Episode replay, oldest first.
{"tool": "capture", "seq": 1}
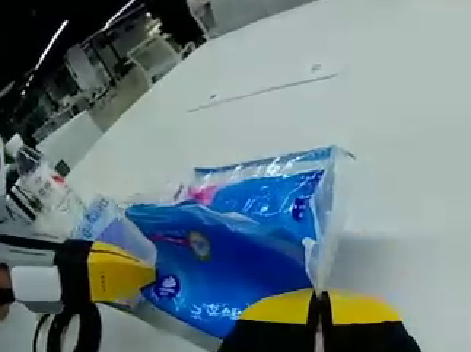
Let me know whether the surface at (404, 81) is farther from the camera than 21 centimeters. yes
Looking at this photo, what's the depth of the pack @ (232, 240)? about 14.9 centimeters
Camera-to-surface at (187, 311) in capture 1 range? about 16.7 centimeters
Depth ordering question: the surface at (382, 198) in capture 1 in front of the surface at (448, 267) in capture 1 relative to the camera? no
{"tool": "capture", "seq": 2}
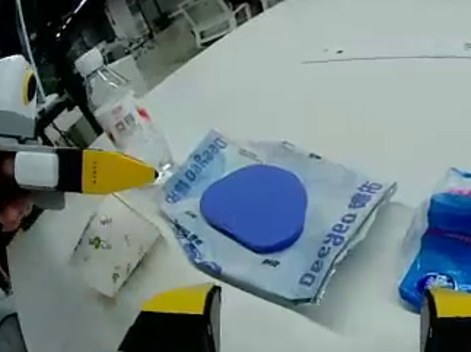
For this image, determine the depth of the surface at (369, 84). about 32.2 centimeters
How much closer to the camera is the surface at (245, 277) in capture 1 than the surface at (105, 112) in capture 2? 16.9 centimeters
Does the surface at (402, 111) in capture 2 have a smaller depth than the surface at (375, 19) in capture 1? yes
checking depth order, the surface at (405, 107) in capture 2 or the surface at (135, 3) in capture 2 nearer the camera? the surface at (405, 107) in capture 2
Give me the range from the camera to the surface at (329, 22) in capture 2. about 57.7 centimeters
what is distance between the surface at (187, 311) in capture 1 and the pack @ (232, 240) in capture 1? about 5.9 centimeters
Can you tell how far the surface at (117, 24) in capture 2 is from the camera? about 472.6 centimeters
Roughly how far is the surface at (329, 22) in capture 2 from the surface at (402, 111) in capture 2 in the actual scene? about 41.5 centimeters
